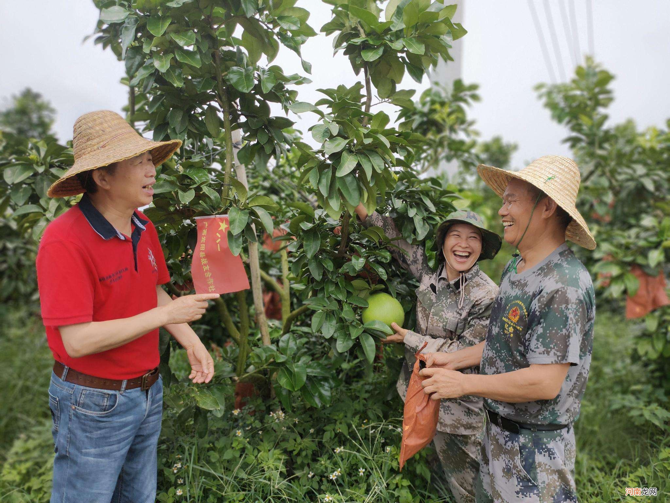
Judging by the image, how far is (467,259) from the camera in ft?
6.66

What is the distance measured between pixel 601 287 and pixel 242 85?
4136 millimetres

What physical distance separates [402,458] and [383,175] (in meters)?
1.17

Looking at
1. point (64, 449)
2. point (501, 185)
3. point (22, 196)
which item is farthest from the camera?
point (22, 196)

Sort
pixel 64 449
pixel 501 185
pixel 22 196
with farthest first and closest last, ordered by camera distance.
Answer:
pixel 22 196 → pixel 501 185 → pixel 64 449

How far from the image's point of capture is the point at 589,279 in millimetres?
1535

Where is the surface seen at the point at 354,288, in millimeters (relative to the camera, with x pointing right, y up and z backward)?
(94, -178, -2162)

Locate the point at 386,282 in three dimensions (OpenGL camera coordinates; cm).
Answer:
(24, -15, -214)

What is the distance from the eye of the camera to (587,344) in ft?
5.09

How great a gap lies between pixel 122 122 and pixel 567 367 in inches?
70.8

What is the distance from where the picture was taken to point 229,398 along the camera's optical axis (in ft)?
8.70

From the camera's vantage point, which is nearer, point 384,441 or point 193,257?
point 193,257

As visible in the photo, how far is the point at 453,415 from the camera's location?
81.0 inches

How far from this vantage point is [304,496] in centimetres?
218

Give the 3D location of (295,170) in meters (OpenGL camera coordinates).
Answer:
(-0.28, 0.59, -3.30)

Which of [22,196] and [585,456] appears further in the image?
[585,456]

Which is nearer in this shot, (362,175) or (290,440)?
(362,175)

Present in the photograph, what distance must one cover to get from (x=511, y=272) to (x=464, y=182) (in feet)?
14.1

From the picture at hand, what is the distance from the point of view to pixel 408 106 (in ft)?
7.27

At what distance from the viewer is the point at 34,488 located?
102 inches

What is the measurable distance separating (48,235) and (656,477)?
3117 millimetres

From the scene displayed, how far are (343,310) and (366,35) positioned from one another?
1214 millimetres

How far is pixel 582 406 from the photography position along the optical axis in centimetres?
366
